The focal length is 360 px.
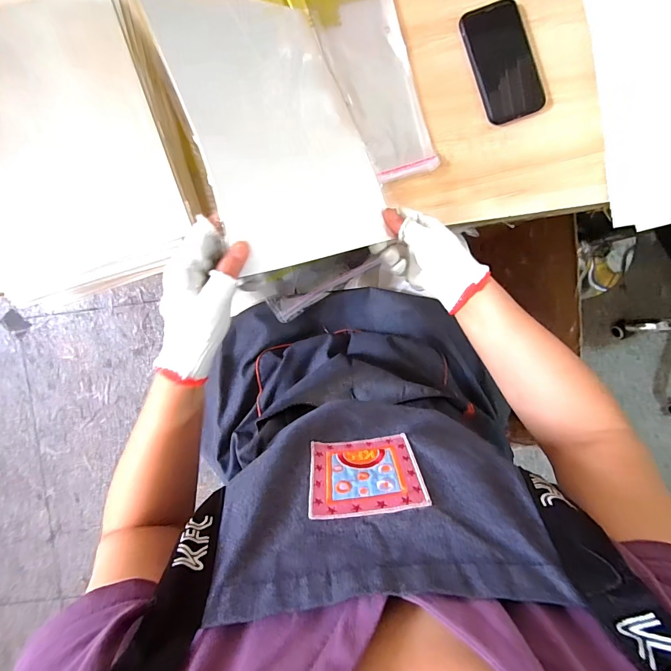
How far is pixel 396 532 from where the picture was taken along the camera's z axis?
230mm

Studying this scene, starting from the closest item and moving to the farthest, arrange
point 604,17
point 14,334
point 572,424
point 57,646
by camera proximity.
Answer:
point 57,646
point 572,424
point 604,17
point 14,334

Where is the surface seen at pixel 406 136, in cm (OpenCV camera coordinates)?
(9.3, -26.6, 48.8)

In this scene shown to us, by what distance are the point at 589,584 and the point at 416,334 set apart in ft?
1.255

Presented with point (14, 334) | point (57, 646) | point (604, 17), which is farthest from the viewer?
point (14, 334)

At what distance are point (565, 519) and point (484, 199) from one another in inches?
16.02

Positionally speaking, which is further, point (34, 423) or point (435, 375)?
point (34, 423)

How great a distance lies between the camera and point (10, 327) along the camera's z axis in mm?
1261

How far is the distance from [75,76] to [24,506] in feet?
5.048

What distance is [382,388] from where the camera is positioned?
438mm

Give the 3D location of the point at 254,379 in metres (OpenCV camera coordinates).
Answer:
(-0.116, 0.061, 0.511)

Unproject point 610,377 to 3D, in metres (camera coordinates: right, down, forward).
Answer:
(0.982, 0.151, 1.384)

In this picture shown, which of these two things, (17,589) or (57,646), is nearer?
(57,646)

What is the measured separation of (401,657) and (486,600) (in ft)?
0.160

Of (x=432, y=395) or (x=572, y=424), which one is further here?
(x=432, y=395)

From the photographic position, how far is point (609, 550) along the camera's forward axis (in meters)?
0.201

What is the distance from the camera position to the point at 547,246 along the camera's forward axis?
0.943 metres

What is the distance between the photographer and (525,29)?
1.585 feet

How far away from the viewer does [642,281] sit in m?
1.391

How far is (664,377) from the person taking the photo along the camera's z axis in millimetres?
1370

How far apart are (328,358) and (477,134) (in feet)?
1.197

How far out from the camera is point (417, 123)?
0.486 m

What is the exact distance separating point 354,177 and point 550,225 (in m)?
0.706
